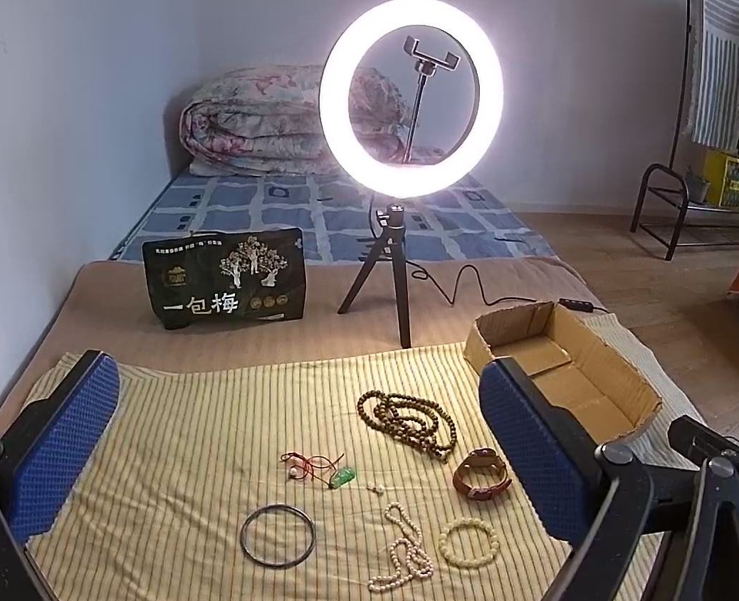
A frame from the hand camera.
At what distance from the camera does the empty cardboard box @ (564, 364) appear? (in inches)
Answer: 24.1 in.
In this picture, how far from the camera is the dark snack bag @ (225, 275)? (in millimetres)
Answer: 604 mm.
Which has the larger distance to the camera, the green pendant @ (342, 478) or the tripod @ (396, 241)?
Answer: The tripod.
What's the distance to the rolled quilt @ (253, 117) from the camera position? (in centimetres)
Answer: 119.2 cm.
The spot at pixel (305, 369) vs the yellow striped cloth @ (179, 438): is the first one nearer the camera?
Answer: No.
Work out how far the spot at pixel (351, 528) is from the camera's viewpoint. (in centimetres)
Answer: 39.2 cm.
